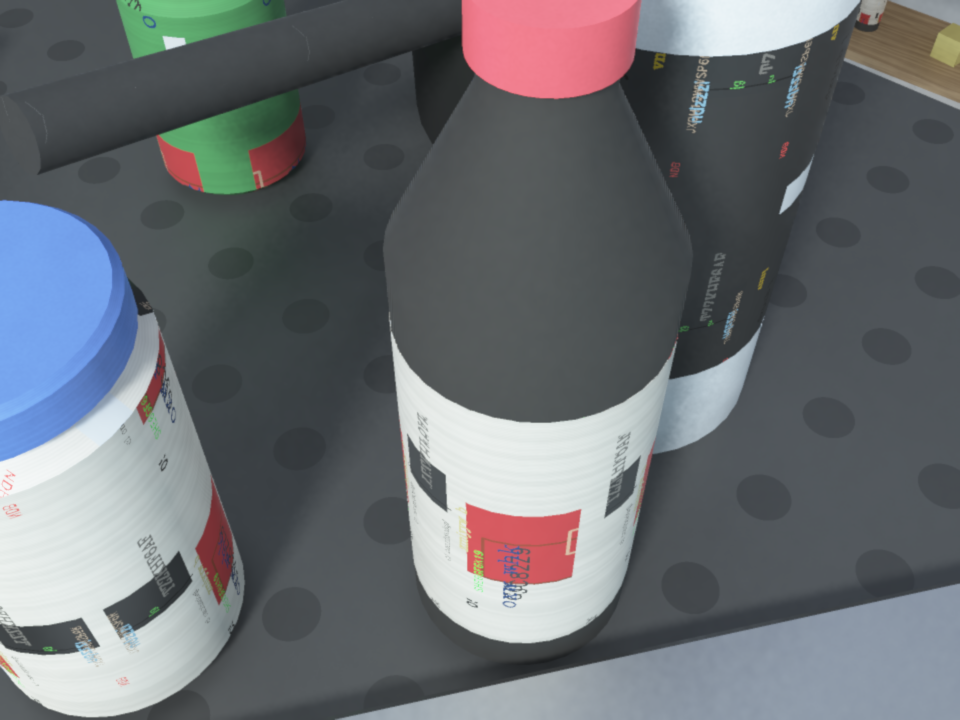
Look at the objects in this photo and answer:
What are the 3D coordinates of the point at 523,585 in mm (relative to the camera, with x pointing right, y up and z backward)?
(11, -57, -266)

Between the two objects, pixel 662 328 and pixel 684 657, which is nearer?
pixel 662 328

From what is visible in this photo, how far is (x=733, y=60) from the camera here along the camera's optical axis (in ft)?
0.766

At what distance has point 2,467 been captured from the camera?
0.675ft

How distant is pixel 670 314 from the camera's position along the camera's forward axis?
20.7 centimetres

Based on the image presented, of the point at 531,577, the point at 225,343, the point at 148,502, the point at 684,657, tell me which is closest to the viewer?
the point at 148,502

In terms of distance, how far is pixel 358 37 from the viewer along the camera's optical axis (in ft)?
1.100

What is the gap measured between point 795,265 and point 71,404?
291 mm

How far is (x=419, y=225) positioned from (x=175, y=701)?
172mm

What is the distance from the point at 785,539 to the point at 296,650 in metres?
0.155

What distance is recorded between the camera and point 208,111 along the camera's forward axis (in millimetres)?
307

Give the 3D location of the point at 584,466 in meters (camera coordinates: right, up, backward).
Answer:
(0.023, -0.023, -0.228)

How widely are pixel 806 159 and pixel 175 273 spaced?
0.798 feet

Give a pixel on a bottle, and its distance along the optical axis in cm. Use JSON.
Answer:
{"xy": [533, 330], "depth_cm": 19.5}

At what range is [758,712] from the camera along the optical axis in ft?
0.926

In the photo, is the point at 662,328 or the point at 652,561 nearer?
the point at 662,328

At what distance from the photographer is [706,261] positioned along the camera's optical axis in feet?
0.927

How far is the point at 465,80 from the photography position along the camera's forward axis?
404 mm
